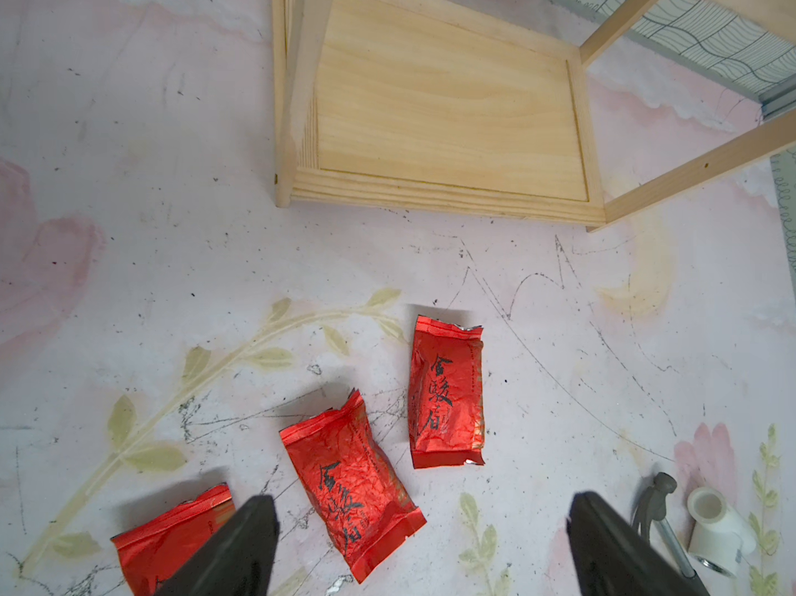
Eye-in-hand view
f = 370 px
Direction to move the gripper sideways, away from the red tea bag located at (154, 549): right.
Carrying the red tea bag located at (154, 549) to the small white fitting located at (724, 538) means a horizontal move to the right in the frame.
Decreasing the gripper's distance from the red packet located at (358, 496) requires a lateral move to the left.
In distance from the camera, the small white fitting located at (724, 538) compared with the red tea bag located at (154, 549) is farther.
